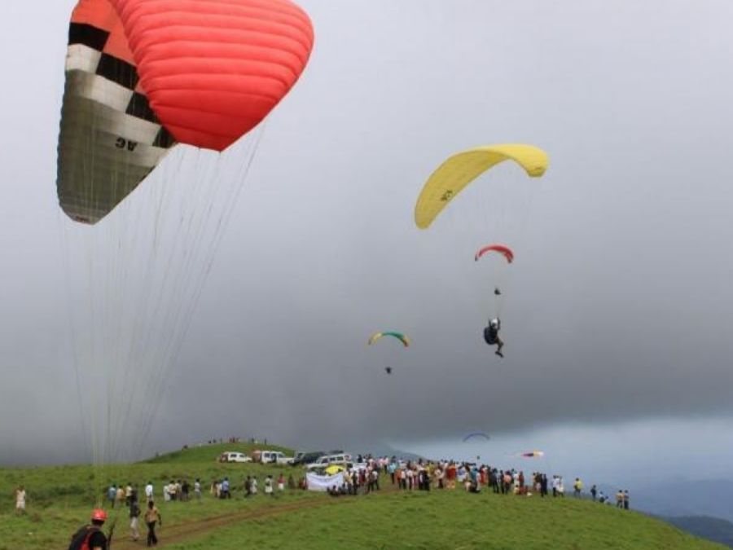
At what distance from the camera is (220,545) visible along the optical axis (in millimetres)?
28615

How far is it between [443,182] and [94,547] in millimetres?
23489

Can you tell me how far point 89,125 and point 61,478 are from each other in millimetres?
40500

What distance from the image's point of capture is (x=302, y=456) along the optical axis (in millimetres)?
61262

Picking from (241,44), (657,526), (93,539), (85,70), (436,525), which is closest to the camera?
(93,539)

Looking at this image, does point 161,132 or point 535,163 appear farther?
point 535,163

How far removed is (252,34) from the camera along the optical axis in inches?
693

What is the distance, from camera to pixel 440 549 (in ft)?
104

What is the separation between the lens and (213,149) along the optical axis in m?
17.7

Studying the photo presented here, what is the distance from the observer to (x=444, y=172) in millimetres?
32975

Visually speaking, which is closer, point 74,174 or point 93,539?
point 93,539

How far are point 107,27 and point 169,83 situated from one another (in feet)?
17.5

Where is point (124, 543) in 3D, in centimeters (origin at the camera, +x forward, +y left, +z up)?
(2848, 861, -952)

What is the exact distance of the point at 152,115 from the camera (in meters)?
21.0

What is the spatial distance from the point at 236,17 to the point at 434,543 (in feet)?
74.7

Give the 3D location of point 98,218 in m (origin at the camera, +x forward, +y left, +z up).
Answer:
(22.93, 7.68, 1.61)

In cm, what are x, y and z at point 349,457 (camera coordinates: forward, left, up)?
(5377, 112, -1220)

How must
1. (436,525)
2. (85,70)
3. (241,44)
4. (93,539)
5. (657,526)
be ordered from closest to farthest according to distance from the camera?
1. (93,539)
2. (241,44)
3. (85,70)
4. (436,525)
5. (657,526)

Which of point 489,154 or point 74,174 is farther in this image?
point 489,154

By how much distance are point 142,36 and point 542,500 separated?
34791mm

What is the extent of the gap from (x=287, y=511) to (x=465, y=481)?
43.9 ft

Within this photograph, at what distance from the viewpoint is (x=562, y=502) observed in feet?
145

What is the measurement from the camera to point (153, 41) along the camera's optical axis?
16888 mm
